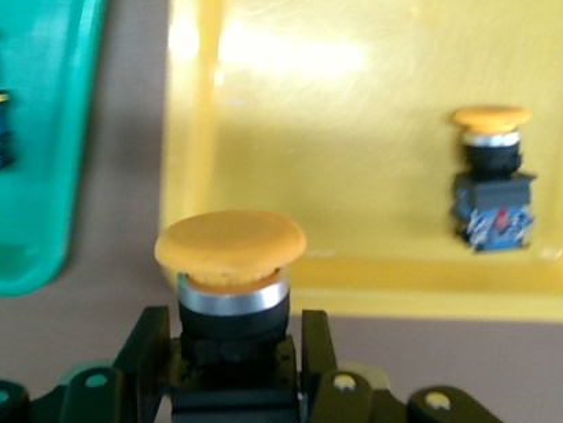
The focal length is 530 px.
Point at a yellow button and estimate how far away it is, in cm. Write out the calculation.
Location: (234, 247)
Opposite edges: (157, 256), (306, 240)
Size in pixels = sqrt((306 - 157)**2 + (256 - 240)**2) = 150 px
Physical size ~ 4.0 cm
Depth = focal length * physical size / size in pixels = 530 * 4.0 / 150 = 14.1 cm
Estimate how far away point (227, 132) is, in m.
0.300
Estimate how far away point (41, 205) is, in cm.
29.5
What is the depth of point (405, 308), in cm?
29.6
